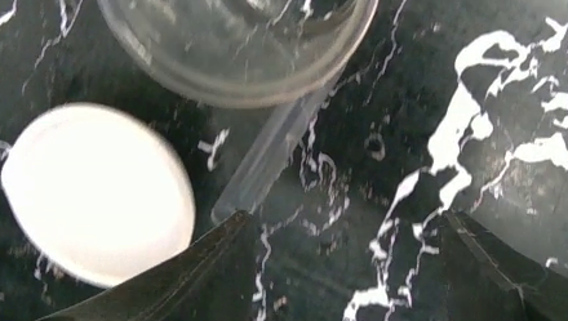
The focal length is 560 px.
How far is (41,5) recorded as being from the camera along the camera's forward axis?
19.7cm

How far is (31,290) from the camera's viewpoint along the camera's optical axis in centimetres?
24.6

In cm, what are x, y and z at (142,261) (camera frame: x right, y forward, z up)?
(-4.8, 20.0, -3.4)

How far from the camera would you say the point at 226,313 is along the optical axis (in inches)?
4.58

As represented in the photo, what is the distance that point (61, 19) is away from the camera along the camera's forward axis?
7.76 inches

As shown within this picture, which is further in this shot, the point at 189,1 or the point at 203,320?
the point at 189,1

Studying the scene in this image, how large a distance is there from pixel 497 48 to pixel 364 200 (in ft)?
0.227

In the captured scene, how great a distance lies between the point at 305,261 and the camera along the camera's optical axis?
21.3cm

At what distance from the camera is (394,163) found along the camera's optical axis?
190mm

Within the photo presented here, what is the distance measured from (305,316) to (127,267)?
0.070 m

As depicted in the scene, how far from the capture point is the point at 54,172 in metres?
0.196

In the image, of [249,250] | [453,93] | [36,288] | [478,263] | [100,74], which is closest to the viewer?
[478,263]

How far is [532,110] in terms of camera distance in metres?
0.173

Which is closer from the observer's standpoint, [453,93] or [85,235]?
[453,93]

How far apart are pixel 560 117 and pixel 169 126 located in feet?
0.437

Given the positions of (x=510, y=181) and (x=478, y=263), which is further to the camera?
(x=510, y=181)

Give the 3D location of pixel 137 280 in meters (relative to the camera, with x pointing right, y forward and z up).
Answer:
(-0.025, 0.100, -0.021)

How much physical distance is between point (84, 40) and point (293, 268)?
11.0 centimetres

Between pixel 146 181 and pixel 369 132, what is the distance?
75 mm

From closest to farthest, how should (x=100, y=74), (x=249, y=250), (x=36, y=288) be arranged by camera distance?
(x=249, y=250) → (x=100, y=74) → (x=36, y=288)

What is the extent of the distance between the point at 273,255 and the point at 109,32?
0.321ft

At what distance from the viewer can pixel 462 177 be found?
0.612 ft

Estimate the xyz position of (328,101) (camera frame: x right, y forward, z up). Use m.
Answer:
(0.015, 0.187, 0.020)
